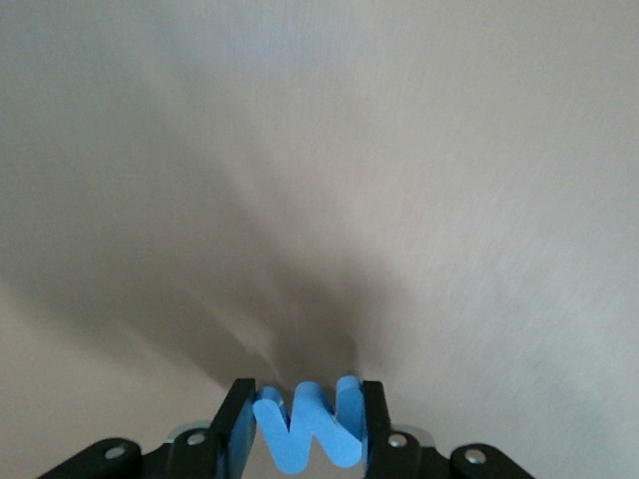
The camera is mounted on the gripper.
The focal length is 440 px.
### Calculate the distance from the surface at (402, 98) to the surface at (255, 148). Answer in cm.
5.2 cm

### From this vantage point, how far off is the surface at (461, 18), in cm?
14.0 cm

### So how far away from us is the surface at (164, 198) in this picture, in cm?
15.8 cm

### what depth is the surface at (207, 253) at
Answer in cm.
16.1 cm

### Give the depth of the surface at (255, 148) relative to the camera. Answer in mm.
153 mm

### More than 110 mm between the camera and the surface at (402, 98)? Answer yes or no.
Yes

